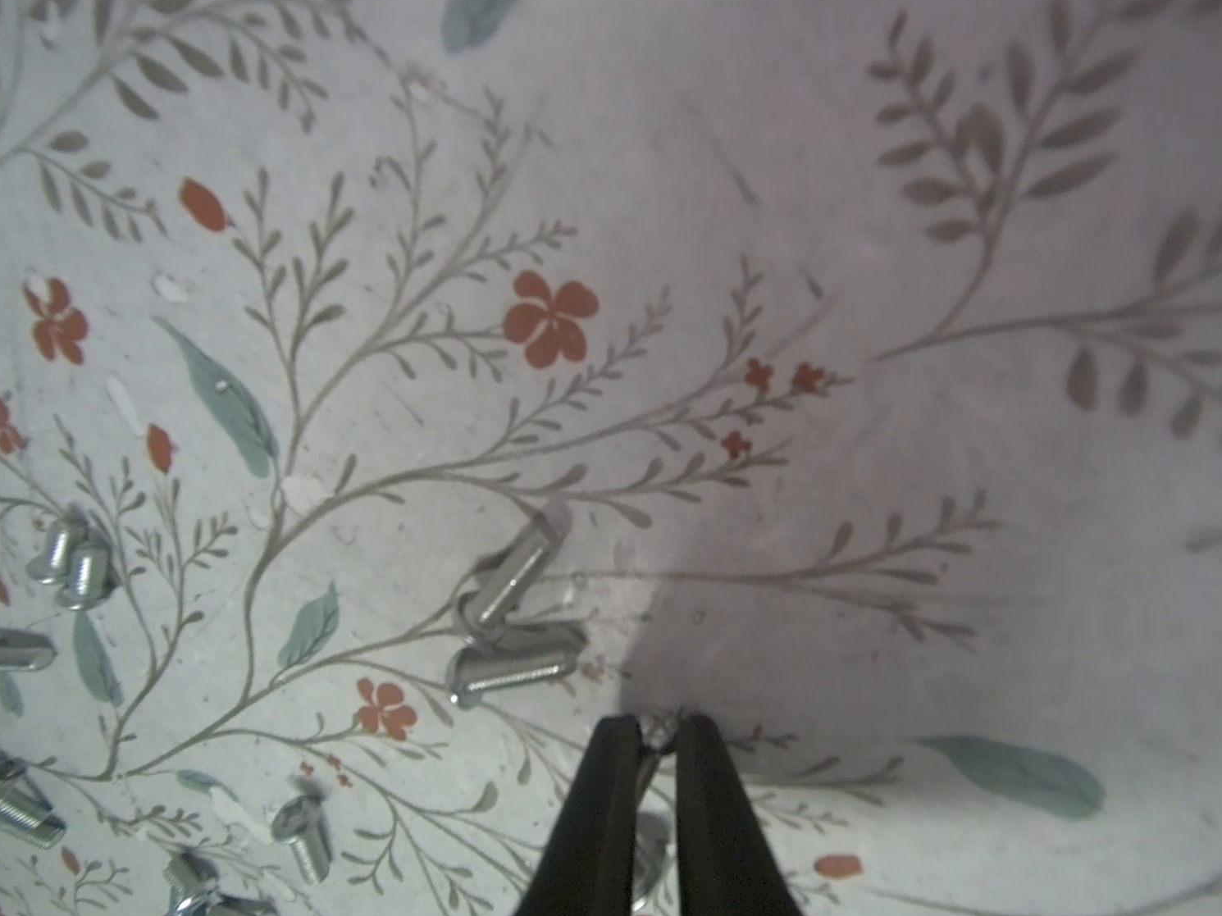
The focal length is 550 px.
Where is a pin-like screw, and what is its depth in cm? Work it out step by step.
Position in the image: (532, 653)
Edges: (446, 684), (584, 636)
Size in the image = sqrt((584 - 446)^2 + (684 - 636)^2) = 146 px
Physical size ≈ 2.6 cm
Depth = focal length * physical size / size in the image = 550 * 2.6 / 146 = 9.8 cm
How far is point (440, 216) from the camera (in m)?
0.08
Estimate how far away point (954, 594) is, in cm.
7.8
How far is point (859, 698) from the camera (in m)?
0.09
